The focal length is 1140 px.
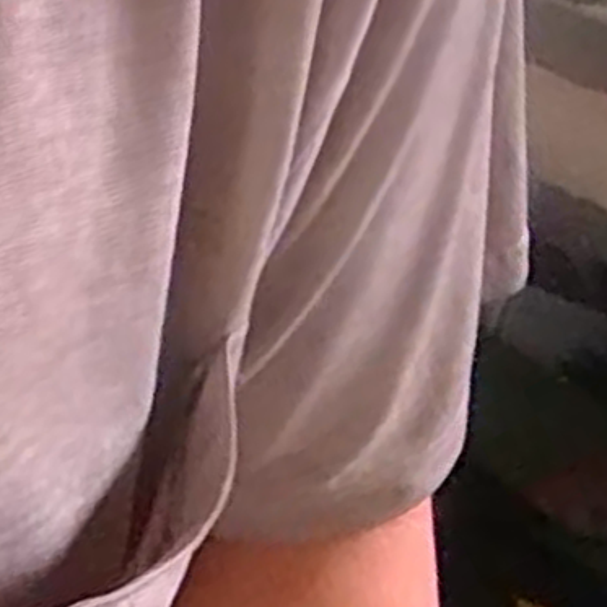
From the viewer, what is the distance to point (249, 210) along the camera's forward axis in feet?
0.673

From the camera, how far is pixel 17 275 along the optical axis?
0.168m

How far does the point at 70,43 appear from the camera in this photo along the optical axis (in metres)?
0.163

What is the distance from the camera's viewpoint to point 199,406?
22.1 cm

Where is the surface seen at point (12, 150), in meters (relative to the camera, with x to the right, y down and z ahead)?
(-0.041, -0.022, 0.161)

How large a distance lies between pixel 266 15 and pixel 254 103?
0.016 metres

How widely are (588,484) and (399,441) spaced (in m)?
1.078

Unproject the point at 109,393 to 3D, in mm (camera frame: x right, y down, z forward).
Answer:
(-33, 15, 196)

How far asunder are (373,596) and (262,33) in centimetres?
17.6

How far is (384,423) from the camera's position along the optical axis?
0.965 feet

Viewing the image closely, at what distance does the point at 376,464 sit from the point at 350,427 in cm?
1.9

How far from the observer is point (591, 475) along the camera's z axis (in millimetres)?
1327

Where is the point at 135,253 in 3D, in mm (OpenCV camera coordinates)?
(-27, -8, 185)

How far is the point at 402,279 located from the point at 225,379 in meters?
0.060

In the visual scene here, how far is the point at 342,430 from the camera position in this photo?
0.287m

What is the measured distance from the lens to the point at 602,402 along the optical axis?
4.407 feet

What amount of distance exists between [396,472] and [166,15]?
167 millimetres

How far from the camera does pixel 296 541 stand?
0.306m
